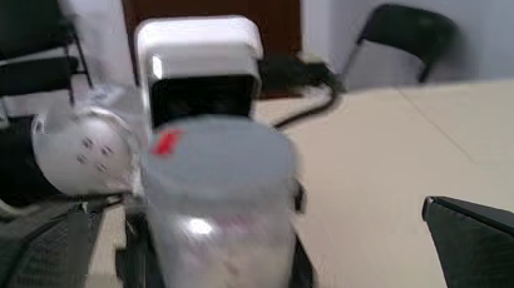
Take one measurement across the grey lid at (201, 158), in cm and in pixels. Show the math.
Real size ~ 4.8 cm
Edges: (142, 158), (296, 158)
Size in the image = 296 - 142 = 154 px
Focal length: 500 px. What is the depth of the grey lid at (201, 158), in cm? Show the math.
Depth = focal length * real size / size in the image = 500 * 4.8 / 154 = 15.6 cm
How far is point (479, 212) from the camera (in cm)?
8.6
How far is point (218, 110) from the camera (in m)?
0.203
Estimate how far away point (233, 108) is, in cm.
20.3
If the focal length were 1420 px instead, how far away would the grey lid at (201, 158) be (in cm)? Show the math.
Depth = focal length * real size / size in the image = 1420 * 4.8 / 154 = 44.3 cm
